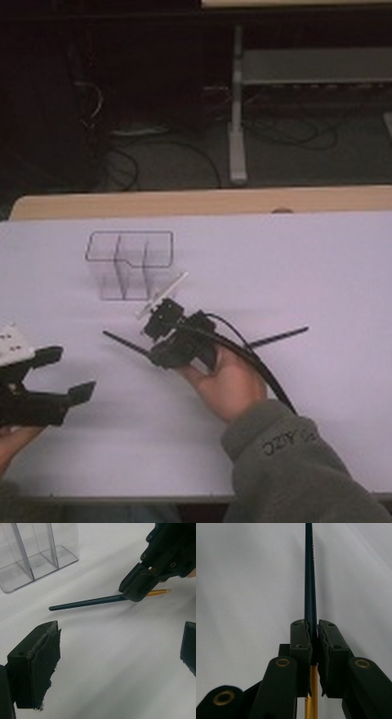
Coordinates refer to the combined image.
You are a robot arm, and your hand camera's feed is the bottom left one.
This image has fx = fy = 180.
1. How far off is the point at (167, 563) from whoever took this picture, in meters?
0.177 m
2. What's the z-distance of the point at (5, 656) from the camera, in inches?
7.7 in
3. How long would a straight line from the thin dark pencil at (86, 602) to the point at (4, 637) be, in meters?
0.104 m
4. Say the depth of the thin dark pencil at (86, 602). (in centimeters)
22.0 cm
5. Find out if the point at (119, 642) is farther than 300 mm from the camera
nope
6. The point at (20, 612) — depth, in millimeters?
230 mm
